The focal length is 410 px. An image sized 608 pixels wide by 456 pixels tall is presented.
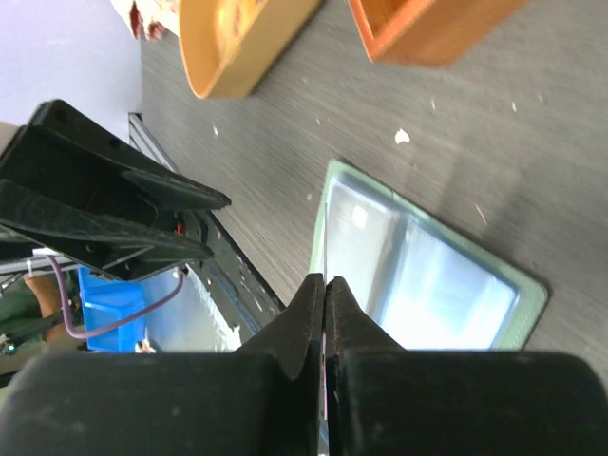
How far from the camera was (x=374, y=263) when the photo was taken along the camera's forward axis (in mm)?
242

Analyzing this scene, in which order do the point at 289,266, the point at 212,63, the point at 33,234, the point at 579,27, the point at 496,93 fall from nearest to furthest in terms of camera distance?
the point at 579,27
the point at 496,93
the point at 33,234
the point at 289,266
the point at 212,63

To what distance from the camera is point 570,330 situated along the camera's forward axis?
0.163 meters

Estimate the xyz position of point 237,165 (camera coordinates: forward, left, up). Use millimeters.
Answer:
(424, 66, 63)

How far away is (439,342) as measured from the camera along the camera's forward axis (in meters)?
0.218

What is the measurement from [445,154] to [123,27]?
2.281ft

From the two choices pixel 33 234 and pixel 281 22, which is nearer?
pixel 33 234

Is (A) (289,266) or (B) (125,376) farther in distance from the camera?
(A) (289,266)

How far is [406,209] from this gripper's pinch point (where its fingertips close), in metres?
0.097

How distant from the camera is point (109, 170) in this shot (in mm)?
282

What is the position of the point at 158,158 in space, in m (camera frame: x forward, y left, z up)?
(0.676, 0.232, 0.112)

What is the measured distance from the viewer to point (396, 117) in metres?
0.230

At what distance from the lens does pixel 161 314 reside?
0.813 metres

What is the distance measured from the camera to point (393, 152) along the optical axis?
0.236 metres

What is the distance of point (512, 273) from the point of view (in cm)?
18.1

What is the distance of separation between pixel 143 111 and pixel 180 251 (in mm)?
527

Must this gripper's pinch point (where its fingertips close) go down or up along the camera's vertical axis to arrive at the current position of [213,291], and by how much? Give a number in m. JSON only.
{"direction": "down", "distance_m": 0.061}

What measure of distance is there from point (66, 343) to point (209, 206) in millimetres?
1607

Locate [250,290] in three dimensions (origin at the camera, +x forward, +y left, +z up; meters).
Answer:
(0.442, 0.056, -0.066)

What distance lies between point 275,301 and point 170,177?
17.2 centimetres

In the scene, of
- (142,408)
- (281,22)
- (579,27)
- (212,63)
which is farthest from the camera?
(212,63)

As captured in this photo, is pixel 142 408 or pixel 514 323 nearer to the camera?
pixel 142 408

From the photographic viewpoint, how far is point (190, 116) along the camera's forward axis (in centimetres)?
52.0

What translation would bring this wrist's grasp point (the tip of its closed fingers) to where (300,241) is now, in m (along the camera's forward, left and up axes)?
(0.190, 0.010, 0.009)

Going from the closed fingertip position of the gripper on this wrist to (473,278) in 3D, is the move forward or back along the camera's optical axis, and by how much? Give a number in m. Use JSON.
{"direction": "forward", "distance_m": 0.042}

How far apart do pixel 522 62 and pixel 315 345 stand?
15.3 cm

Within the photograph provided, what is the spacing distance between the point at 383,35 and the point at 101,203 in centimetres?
21.7
